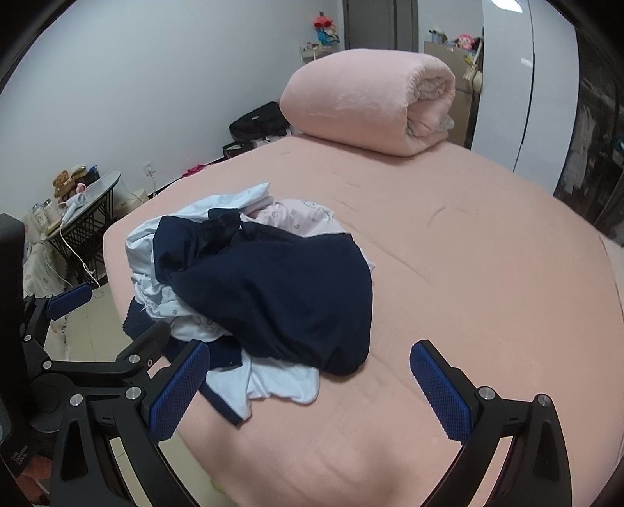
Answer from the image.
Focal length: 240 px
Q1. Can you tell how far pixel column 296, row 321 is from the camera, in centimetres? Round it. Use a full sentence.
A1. The camera depth at pixel column 296, row 321 is 26 cm.

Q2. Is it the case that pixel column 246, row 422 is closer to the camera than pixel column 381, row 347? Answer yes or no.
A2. Yes

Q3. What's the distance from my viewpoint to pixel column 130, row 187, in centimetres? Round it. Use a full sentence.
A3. Relative to the camera, pixel column 130, row 187 sits at a depth of 137 cm.

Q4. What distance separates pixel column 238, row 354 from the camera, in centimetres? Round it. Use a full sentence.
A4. From the viewpoint of this photo, pixel column 238, row 354 is 28 cm away.

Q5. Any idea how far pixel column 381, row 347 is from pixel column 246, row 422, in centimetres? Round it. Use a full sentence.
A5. A straight line from pixel column 381, row 347 to pixel column 246, row 422 would be 19 cm long.

